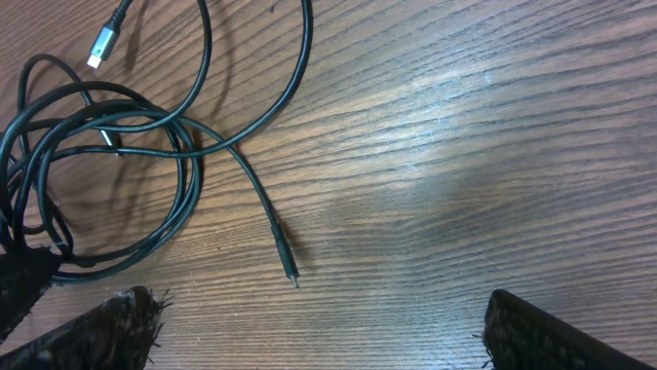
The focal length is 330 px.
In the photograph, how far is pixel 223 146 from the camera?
21.8 centimetres

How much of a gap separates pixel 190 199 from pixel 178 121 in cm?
5.5

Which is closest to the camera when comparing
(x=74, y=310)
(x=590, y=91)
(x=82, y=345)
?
(x=82, y=345)

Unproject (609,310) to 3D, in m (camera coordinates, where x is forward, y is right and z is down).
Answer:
(0.157, 0.135, 0.061)

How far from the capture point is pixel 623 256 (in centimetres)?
15.3

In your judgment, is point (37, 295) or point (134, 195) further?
point (134, 195)

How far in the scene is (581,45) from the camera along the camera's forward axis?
151mm

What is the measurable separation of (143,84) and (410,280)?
230mm

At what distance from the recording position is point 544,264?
0.540 feet

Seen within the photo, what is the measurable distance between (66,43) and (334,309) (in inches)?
11.72

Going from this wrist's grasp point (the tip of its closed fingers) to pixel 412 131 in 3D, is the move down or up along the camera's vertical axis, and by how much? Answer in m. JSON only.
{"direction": "up", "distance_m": 0.063}

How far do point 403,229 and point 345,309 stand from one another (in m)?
0.063

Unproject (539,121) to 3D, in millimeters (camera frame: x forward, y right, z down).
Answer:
(160, 103, -30)

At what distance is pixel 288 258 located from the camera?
20.9 centimetres

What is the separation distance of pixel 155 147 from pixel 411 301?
20.7 cm

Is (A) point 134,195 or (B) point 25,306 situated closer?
(B) point 25,306

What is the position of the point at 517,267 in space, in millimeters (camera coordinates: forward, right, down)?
(169, 98, 43)

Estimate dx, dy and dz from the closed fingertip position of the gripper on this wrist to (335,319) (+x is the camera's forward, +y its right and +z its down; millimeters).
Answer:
(114, 6, 50)

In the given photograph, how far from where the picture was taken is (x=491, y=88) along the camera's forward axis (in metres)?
0.166

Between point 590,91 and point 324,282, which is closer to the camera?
point 590,91

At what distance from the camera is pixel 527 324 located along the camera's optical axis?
7.7cm

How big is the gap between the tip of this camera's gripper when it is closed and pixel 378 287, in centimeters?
10.9

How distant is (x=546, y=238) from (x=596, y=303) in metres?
0.037

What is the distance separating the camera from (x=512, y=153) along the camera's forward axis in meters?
0.165

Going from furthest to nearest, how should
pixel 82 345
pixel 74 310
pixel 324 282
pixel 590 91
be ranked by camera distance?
pixel 74 310
pixel 324 282
pixel 590 91
pixel 82 345

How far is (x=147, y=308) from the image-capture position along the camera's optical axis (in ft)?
0.291

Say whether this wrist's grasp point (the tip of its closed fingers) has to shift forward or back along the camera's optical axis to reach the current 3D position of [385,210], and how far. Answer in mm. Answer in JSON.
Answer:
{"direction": "forward", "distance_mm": 96}
